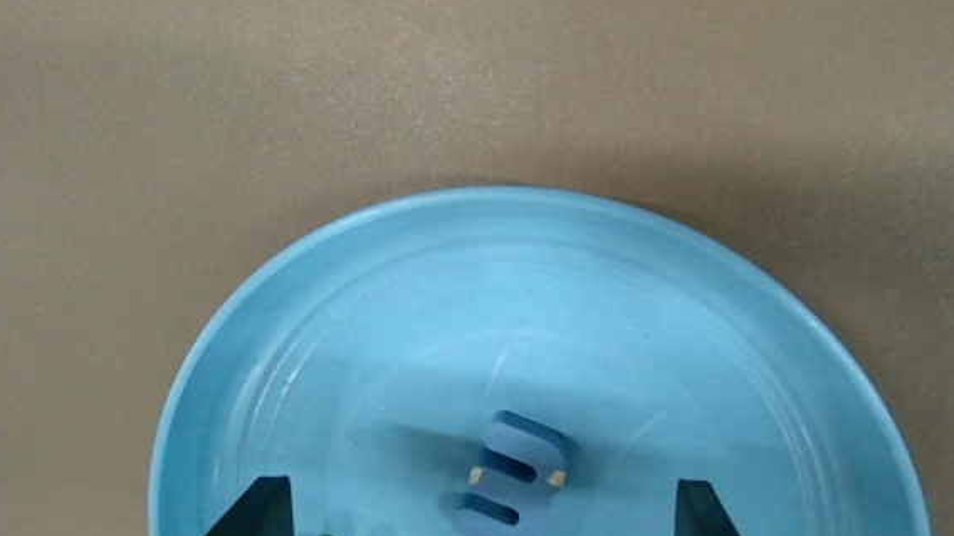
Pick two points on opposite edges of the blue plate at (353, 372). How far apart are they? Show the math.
Real size ≈ 18.0 cm
Edges: (160, 425), (894, 425)
Apparent size = 894 − 160 = 734 px
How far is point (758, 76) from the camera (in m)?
0.16
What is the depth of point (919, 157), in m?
0.16
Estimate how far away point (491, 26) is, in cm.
16.7
